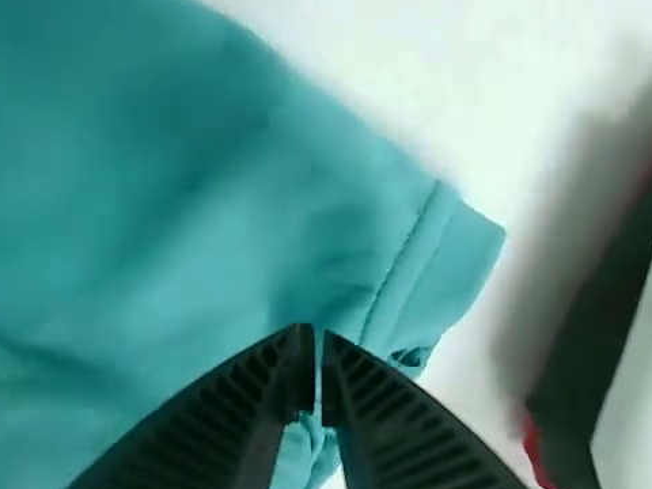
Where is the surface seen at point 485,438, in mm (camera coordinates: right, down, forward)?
(56, 68, 212)

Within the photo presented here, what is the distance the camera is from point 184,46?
7.26 inches

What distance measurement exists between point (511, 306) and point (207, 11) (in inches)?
5.39

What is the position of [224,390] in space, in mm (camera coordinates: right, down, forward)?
(-18, 26, 110)

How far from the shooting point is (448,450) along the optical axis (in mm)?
94

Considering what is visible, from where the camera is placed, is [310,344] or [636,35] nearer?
[310,344]

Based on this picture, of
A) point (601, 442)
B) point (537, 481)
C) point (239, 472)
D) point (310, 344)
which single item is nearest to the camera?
point (239, 472)

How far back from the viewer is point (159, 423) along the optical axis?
3.94 inches

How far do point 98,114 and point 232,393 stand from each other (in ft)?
0.36

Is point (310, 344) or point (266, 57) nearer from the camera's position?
point (310, 344)

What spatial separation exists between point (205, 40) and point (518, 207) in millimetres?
114

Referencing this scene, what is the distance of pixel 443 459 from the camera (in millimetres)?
92

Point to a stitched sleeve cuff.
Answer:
(442, 251)

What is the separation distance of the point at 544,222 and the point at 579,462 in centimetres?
7.9

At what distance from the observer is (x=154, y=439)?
96 millimetres

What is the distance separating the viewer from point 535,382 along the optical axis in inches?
8.38

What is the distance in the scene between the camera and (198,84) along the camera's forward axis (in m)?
0.18

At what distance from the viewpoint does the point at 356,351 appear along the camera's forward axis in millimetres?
125
